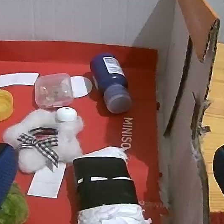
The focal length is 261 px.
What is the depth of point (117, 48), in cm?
26.3
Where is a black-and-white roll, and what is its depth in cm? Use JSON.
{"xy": [109, 195], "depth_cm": 12.9}
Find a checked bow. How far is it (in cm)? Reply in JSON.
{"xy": [44, 137], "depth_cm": 17.6}
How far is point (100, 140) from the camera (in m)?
0.20
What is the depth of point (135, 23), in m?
0.25
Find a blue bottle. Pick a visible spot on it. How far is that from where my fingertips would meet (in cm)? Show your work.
Where the fingertips would meet: pixel (115, 146), depth ≈ 12.9 cm
Blue bottle: pixel (110, 82), depth ≈ 21.9 cm
Ahead = object depth − fingertip depth = 21.9 − 12.9 = 9.0 cm
Right of the fingertips ≈ -0.3 cm
Down from the fingertips ≈ -3.0 cm
Total distance = √(ahead² + right² + down²) = √(9.0² + (-0.3)² + (-3.0)²) = 9.5 cm
